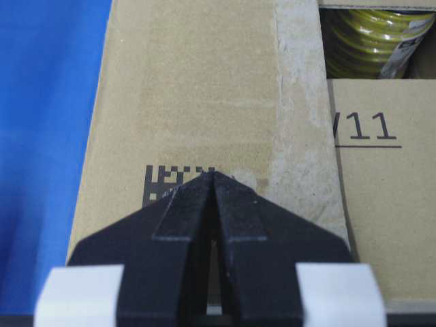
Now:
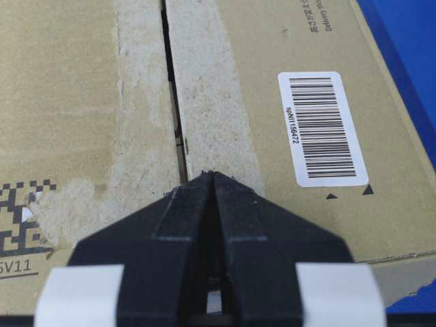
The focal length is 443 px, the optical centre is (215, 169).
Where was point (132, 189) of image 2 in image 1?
[293, 188]
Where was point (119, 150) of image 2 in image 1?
[279, 147]
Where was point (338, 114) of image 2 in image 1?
out of view
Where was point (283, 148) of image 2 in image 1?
out of view
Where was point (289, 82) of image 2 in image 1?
out of view
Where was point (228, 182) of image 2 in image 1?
on the gripper
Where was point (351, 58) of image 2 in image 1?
out of view
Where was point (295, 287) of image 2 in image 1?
on the gripper
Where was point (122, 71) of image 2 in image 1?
[281, 66]
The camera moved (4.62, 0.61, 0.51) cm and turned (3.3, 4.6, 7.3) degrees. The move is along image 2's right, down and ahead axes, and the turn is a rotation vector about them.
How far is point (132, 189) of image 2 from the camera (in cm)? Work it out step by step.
In image 1: (293, 188)
Lens distortion: small
With the camera's turn undone = (293, 188) rotated by (-3.3, -4.6, -7.3) degrees = (260, 205)
Disparity in x = 260 - 132 = 128 px
Pixels from centre = 260 - 215 = 45 px
Depth = (focal length × move right - pixels from centre × move ahead) / disparity = (443 × 4.62 - 45 × 0.51) / 128 = (2046.66 - 22.95) / 128 = 2023.71 / 128 = 15.8 cm
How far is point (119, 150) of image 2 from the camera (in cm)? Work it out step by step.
In image 1: (279, 147)
Lens distortion: small
With the camera's turn undone = (279, 147) rotated by (-3.3, -4.6, -7.3) degrees = (241, 167)
Disparity in x = 241 - 119 = 122 px
Pixels from centre = 241 - 215 = 26 px
Depth = (focal length × move right - pixels from centre × move ahead) / disparity = (443 × 4.62 - 26 × 0.51) / 122 = (2046.66 - 13.26) / 122 = 2033.4 / 122 = 16.7 cm
